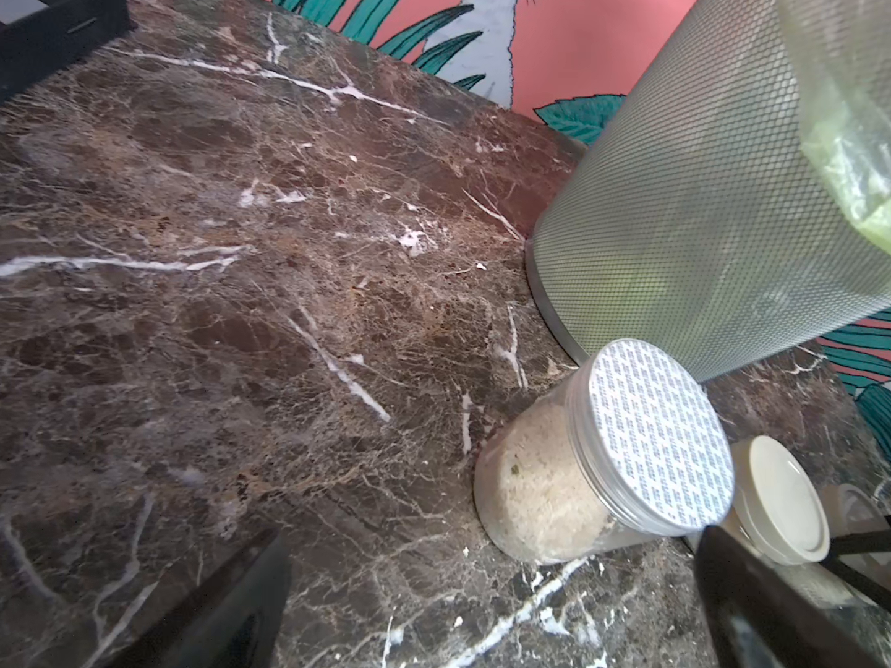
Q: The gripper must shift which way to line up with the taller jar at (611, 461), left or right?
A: Right
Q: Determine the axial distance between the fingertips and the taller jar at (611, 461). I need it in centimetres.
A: 5.9 centimeters
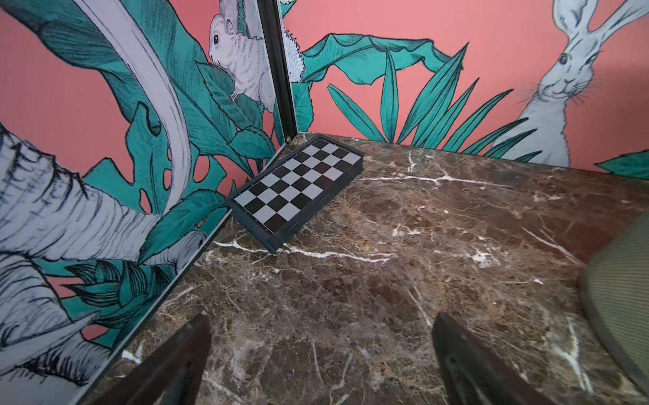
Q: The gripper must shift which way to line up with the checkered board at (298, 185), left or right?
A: Left
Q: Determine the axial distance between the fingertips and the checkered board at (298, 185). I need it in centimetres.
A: 30.2 centimeters
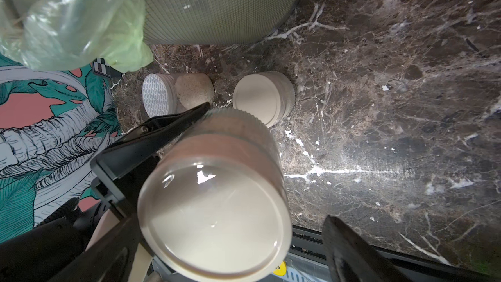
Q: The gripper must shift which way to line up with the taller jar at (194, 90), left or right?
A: Left
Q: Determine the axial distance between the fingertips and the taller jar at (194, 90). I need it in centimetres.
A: 29.0 centimeters
